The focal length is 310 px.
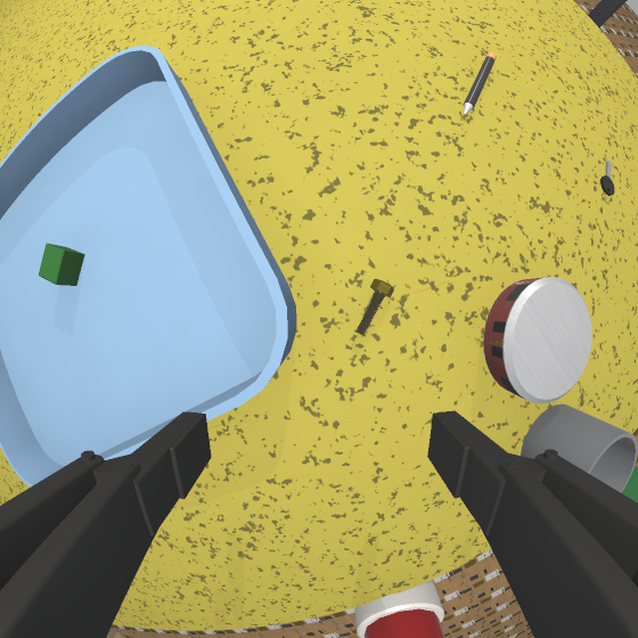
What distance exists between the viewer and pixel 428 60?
185mm

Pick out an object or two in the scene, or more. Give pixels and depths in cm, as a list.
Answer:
- cube (60,264): 17.0 cm
- key (607,181): 18.1 cm
- mug (583,443): 13.9 cm
- pen (479,82): 17.6 cm
- bolt (375,303): 18.7 cm
- can (538,338): 15.9 cm

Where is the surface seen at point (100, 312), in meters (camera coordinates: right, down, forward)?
(-0.167, -0.005, 0.197)

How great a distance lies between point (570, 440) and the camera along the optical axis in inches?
5.98

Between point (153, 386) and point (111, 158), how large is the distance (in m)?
0.188

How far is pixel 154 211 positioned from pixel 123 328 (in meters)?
0.088

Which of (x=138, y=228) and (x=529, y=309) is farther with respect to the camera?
(x=138, y=228)

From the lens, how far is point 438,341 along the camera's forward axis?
19.6 cm

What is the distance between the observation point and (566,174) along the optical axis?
18.6 cm

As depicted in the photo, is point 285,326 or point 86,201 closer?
point 285,326

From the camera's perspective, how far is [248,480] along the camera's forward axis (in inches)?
8.01

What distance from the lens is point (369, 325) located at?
19.6 cm

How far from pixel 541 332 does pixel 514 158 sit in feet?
0.453

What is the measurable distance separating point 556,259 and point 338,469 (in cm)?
23.2

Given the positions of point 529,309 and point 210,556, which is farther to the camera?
point 210,556

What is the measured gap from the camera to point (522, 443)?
0.650 feet

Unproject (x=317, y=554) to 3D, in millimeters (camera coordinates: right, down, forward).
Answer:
(-1, 196, 206)

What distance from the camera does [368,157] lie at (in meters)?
0.191
